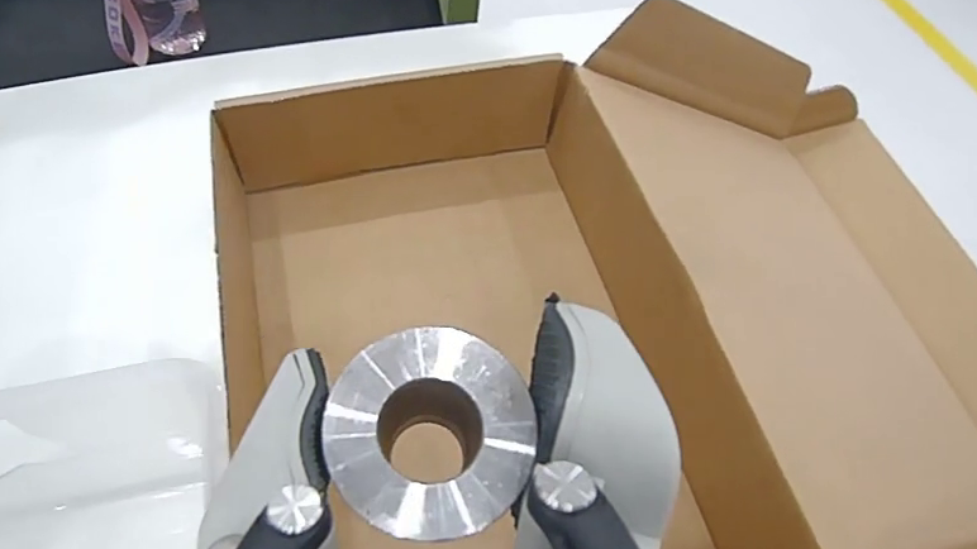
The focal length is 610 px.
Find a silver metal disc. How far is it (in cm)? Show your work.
Position in the image: (418, 376)
Edges: (429, 326), (429, 540)
Size in pixels = 540 − 326 = 214 px
True size ≈ 3.9 cm
Distance from the camera = focal length × true size ÷ size in pixels = 610 × 3.9 ÷ 214 = 11.1 cm
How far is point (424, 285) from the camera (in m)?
0.357
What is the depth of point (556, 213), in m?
0.386
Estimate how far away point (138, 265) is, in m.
0.368
